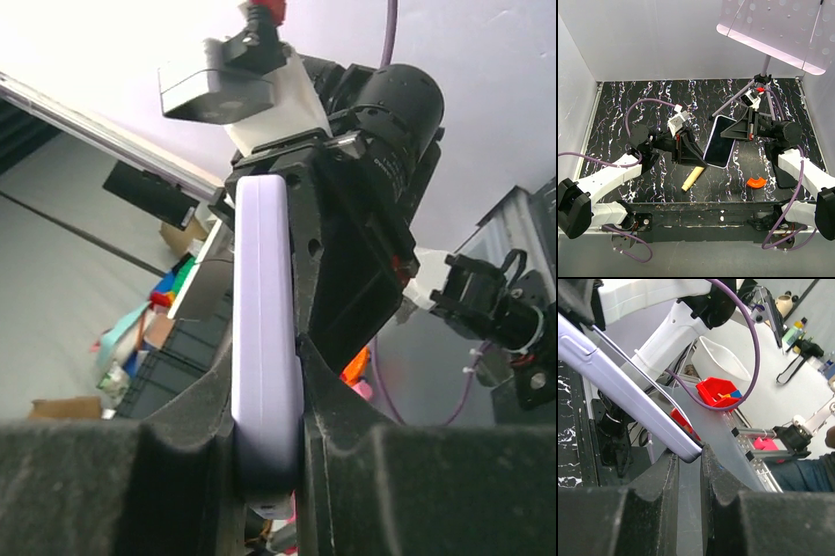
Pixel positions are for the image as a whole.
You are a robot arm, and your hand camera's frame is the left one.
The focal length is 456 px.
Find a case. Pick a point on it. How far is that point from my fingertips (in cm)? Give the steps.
Where the fingertips would meet: pixel (272, 343), depth: about 14.9 cm
Case: pixel (263, 348), depth: about 8.4 cm
Ahead = object depth - fingertip depth = 8.4 - 14.9 = -6.5 cm
Right of the fingertips: about -0.1 cm
Down from the fingertips: about -0.8 cm
Distance = sqrt(ahead^2 + right^2 + down^2) = sqrt((-6.5)^2 + (-0.1)^2 + (-0.8)^2) = 6.5 cm
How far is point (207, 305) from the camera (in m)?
1.15
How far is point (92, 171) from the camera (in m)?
3.57
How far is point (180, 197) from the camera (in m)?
1.01
